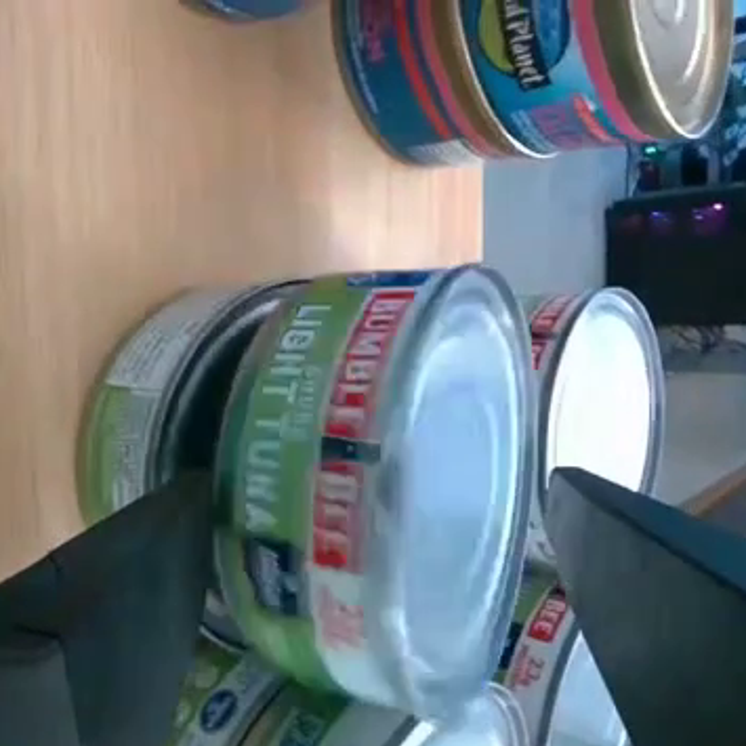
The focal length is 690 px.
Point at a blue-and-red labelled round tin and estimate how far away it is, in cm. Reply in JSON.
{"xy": [534, 38], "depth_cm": 16.5}
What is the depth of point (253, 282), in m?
0.185
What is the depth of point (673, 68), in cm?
17.4
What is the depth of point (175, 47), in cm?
16.4
